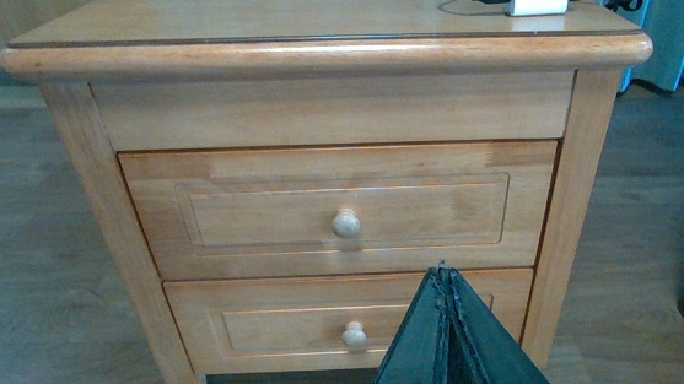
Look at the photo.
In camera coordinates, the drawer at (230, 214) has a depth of 43.9 centimetres.
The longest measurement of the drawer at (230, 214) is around 37.1 centimetres.
